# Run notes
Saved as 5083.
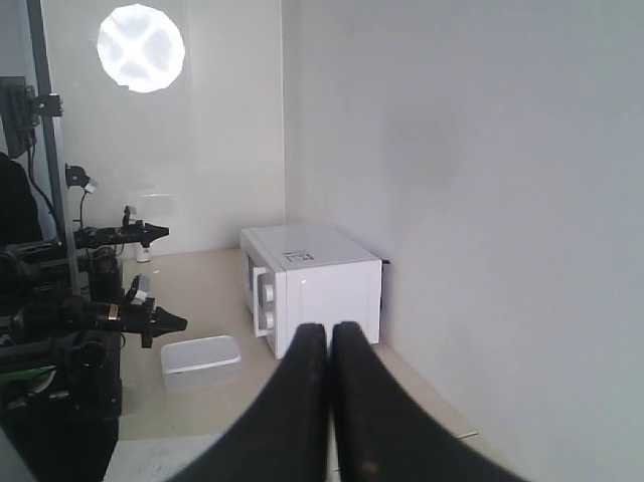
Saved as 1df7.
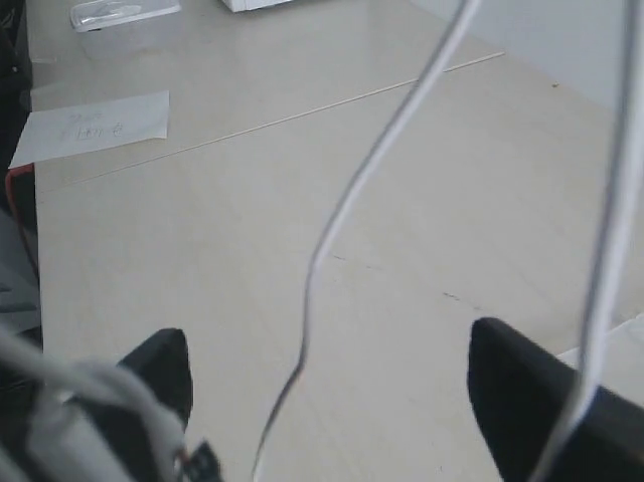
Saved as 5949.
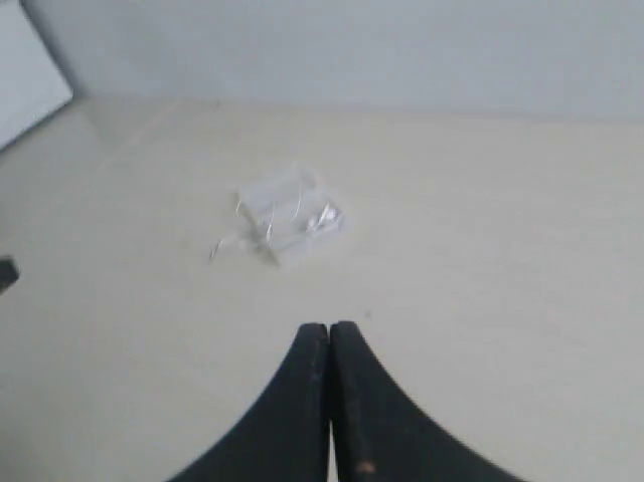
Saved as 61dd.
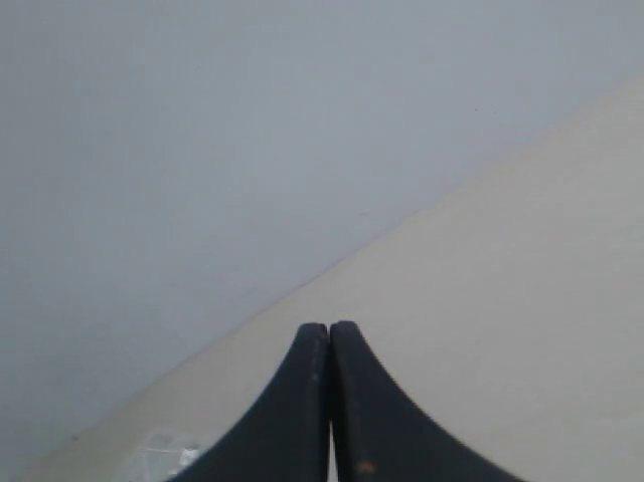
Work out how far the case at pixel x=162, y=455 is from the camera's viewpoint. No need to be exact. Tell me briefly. Somewhere near 0.6 meters.
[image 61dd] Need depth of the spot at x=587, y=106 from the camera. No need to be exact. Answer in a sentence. It's 0.6 meters away.
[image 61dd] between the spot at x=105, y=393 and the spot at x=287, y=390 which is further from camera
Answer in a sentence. The more distant is the spot at x=105, y=393.
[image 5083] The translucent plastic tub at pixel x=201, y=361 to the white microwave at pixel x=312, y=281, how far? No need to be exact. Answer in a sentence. My estimate is 0.3 meters.
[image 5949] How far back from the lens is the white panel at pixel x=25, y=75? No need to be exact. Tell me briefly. Around 1.2 meters.
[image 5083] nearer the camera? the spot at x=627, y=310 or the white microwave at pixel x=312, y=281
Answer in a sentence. The spot at x=627, y=310 is closest.
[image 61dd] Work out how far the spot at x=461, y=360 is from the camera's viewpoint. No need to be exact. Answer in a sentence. It's about 0.4 meters away.
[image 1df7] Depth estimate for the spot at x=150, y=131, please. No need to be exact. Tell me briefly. About 0.7 meters.
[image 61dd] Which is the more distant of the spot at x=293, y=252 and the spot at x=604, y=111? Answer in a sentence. My answer is the spot at x=293, y=252.
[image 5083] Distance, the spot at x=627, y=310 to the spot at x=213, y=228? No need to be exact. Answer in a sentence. They're about 1.6 meters apart.
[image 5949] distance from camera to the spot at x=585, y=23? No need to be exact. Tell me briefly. 0.6 meters.
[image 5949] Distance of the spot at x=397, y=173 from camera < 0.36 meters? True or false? False
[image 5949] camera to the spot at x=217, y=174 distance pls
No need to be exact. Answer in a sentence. The camera is 0.8 meters from the spot at x=217, y=174.
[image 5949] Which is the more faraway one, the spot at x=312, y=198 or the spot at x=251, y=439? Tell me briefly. Farther: the spot at x=312, y=198
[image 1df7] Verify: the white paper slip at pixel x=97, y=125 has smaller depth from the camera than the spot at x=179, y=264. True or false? False
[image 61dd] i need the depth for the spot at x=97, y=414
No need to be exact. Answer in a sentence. I'd say 0.9 meters.
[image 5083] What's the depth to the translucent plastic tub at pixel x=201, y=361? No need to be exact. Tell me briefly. 1.2 meters, roughly.
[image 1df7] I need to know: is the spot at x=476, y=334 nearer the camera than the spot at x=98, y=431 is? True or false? False
